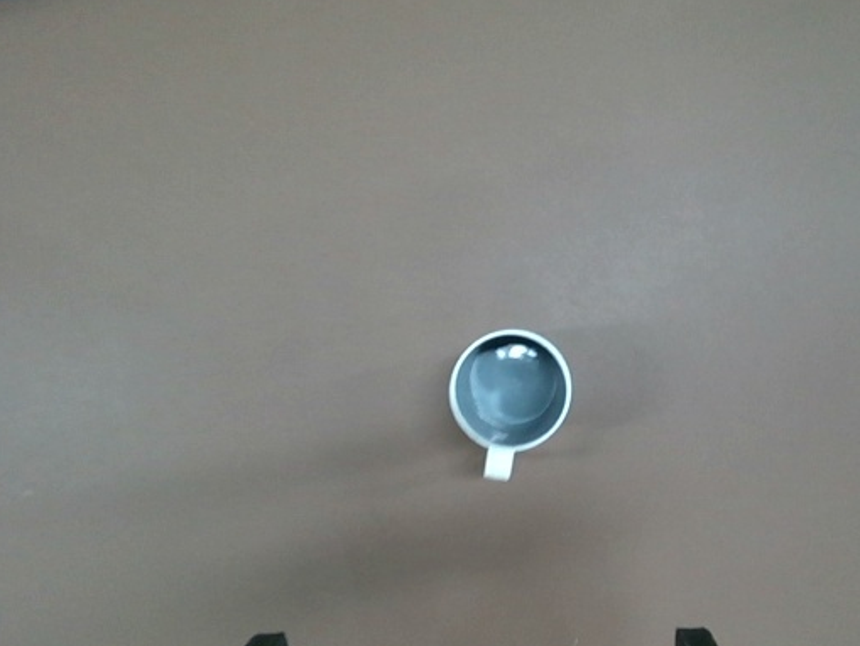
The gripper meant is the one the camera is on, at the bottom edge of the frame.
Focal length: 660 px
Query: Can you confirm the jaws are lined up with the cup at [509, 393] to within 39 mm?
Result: Yes
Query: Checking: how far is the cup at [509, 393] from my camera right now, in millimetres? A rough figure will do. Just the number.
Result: 508
